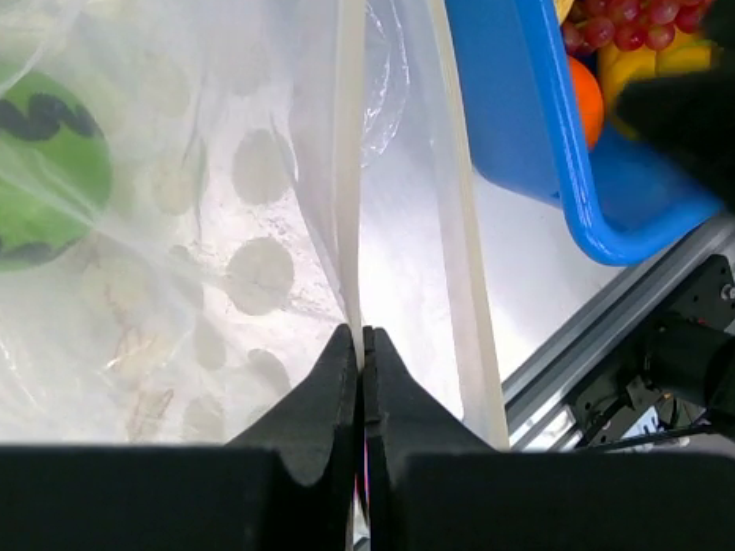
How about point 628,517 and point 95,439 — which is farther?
point 95,439

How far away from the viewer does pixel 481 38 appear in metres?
0.310

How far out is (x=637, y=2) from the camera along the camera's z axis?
0.357m

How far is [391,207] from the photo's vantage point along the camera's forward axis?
0.383 meters

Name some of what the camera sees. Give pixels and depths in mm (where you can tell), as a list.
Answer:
- zipper (344, 112)
- bag (183, 286): 335 mm

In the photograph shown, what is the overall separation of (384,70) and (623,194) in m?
0.156

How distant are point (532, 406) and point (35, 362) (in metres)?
0.341

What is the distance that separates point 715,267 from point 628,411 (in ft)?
0.480

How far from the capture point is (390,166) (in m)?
0.376

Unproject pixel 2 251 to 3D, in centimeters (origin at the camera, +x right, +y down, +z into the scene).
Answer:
(-17.2, -1.1, 28.9)

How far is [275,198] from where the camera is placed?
0.344 meters

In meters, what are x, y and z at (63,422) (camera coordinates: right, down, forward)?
(-0.158, 0.076, 0.321)

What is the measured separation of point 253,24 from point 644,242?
234 mm

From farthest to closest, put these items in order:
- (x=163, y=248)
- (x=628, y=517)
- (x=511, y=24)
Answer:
(x=163, y=248) → (x=511, y=24) → (x=628, y=517)

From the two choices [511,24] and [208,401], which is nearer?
[511,24]

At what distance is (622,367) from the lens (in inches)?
19.57

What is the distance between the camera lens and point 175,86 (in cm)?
31.3

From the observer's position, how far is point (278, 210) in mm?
346
